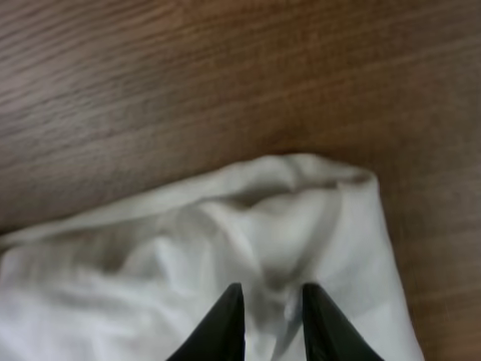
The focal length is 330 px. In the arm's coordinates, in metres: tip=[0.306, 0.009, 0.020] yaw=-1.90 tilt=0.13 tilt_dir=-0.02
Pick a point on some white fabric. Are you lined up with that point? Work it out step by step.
White fabric: at (110, 277)
Spot straight below the gripper: (283, 249)
Gap right in the picture ≈ -0.071 m
Gap up in the picture ≈ -0.016 m
Picture right, in the arm's axes = (cos(yaw), sin(yaw)) = (cos(-1.90), sin(-1.90)) = (-0.323, -0.946)
Picture up, in the arm's axes = (-sin(yaw), cos(yaw)) = (0.946, -0.323)
Move = gap right × picture right + gap up × picture up = -0.071 × (-0.323, -0.946) + (-0.016) × (0.946, -0.323) = (0.008, 0.072) m
Goal = tip + move = (0.306, 0.009) + (0.008, 0.072) = (0.314, 0.081) m
Distance to move = √(0.008² + 0.072²) = 0.072 m
Lined up (within 0.02 m)? 0.072 ≥ 0.02, so no
